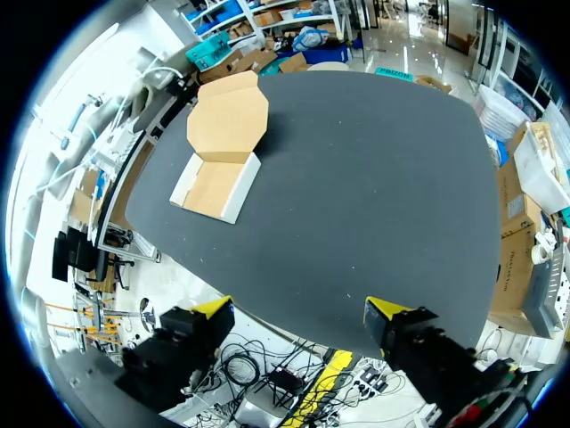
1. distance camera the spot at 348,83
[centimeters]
Roughly 40.4 centimeters
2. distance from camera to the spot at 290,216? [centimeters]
Roughly 32.5 centimeters
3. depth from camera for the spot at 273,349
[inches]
Roughly 33.9 inches
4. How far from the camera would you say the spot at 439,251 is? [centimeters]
Roughly 23.8 centimeters
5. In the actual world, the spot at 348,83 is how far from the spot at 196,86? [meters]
Roughly 2.174 meters
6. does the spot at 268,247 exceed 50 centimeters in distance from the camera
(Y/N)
N
